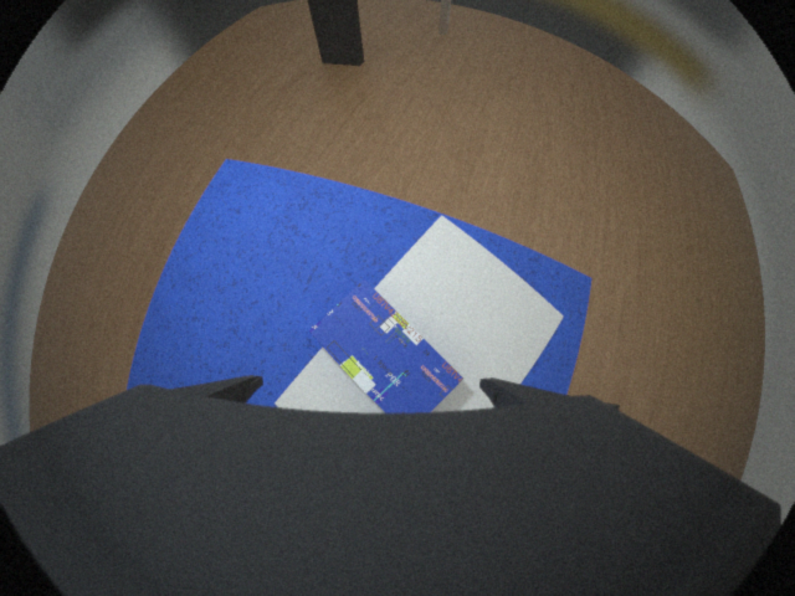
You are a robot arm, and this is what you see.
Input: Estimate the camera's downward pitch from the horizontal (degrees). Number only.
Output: 77
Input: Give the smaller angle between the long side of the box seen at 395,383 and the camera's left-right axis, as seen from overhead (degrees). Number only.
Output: 46
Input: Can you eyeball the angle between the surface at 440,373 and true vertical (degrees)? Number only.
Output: 90
